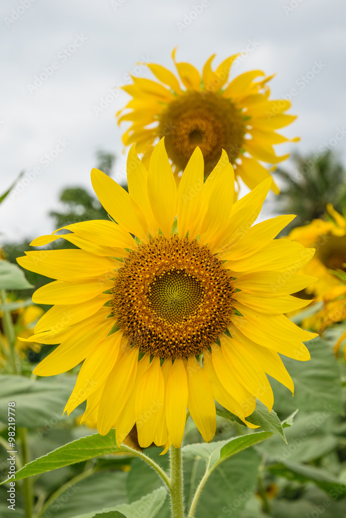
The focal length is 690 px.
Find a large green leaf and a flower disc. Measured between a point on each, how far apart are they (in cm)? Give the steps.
Large green leaf: pixel (257, 419), depth ≈ 50.9 cm
Flower disc: pixel (172, 297), depth ≈ 61.3 cm
Offset across the image ≈ 10.5 cm
Depth offset = 61.3 - 50.9 = 10.4 cm
Total distance = √(offset across the image² + depth offset²) = √(10.5² + 10.4²) = 14.8 cm
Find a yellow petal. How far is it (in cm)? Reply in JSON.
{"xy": [67, 264], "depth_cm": 56.1}
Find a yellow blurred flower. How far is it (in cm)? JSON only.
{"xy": [207, 117], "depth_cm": 88.3}
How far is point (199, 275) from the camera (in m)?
0.589
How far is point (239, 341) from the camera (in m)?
0.567
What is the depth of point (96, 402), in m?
0.552
